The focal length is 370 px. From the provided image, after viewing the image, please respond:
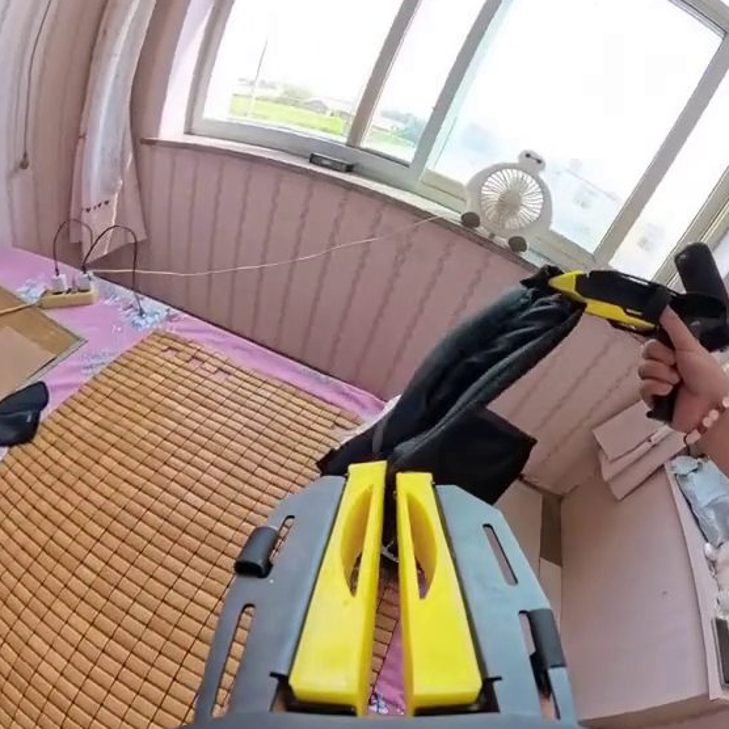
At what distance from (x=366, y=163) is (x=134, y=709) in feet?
5.252

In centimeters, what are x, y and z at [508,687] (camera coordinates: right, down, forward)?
(2.5, 5.6, 4.5)

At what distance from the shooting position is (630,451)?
1.212m

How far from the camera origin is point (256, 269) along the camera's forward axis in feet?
5.173

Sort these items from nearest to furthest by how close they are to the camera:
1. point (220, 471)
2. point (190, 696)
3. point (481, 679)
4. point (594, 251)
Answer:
point (481, 679), point (190, 696), point (220, 471), point (594, 251)

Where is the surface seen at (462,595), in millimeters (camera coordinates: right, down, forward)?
(21, 49, 67)

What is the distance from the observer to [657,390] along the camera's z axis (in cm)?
25.4

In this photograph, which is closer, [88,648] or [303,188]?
[88,648]

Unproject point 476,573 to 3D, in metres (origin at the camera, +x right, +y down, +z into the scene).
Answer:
(0.025, 0.046, 0.071)

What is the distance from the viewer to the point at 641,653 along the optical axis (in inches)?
25.64

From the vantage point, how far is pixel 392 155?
1338mm

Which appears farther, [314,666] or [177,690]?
[177,690]

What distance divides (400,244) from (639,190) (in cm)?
89.7

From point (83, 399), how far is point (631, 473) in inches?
70.14

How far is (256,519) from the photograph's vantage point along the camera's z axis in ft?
1.895

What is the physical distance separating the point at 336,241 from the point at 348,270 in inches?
4.71

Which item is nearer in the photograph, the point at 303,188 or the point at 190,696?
the point at 190,696

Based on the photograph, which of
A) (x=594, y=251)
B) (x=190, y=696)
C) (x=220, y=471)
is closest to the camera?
(x=190, y=696)

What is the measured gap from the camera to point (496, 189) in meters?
1.119

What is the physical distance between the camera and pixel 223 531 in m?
0.546

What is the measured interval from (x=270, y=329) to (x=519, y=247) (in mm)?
1109

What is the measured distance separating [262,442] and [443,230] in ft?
3.054

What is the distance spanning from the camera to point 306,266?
149.4cm
